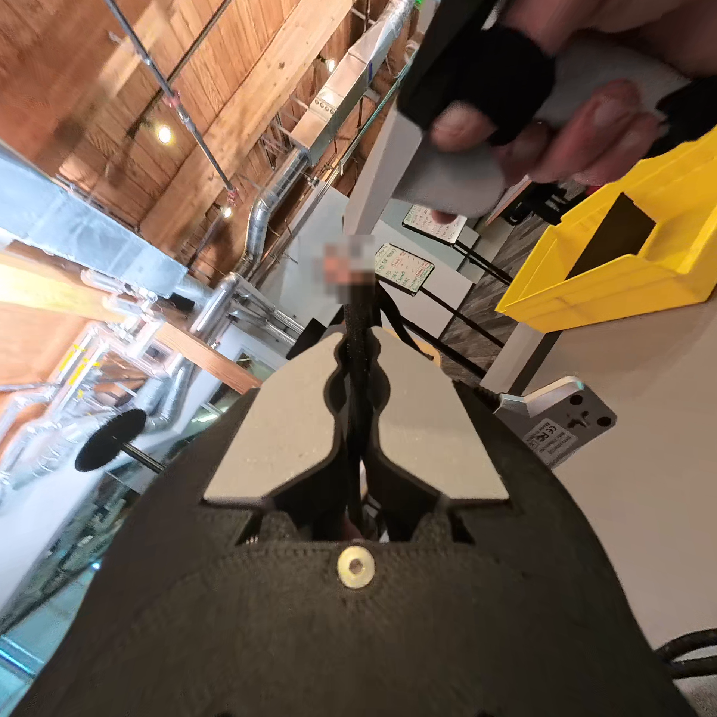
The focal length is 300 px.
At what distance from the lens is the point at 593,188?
7.167ft

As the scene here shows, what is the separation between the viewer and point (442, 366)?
390.9 cm

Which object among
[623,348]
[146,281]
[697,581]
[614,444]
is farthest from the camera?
[146,281]

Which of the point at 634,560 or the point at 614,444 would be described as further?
the point at 614,444

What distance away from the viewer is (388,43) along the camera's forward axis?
11.059ft

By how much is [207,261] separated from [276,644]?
4.720 meters

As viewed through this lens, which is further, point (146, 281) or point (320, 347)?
point (146, 281)

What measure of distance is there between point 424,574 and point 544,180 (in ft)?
0.570

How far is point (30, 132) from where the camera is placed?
1660 millimetres

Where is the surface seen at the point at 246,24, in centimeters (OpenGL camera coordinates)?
(-99.7, 297.5, -268.2)

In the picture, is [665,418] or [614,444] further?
[614,444]

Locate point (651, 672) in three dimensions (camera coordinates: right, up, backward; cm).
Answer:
(4.1, -4.4, -4.2)

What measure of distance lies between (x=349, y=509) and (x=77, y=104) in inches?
104.84

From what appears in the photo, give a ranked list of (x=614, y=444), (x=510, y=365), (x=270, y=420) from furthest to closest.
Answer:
(x=510, y=365) > (x=614, y=444) > (x=270, y=420)

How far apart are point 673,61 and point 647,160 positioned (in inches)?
17.37

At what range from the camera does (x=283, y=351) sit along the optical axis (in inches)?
185.39

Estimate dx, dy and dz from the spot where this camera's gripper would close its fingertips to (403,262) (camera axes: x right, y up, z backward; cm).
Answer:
(25.4, 52.8, -154.3)

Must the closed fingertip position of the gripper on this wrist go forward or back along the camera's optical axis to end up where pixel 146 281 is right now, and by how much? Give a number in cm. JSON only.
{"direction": "forward", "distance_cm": 210.1}

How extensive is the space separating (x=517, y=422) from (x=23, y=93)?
2.863 metres

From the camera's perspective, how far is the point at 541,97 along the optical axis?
112 mm

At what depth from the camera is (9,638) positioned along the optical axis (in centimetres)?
377.1

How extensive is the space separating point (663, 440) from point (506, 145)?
12.45 inches

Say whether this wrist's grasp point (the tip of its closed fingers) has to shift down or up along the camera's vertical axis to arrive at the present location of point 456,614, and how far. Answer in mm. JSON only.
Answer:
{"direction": "down", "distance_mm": 48}

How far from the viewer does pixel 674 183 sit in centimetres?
41.6

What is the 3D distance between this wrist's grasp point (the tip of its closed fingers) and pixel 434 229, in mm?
1776

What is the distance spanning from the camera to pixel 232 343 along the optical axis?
4162 millimetres

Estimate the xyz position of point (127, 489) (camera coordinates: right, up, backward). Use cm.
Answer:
(-343.6, -195.3, -447.5)
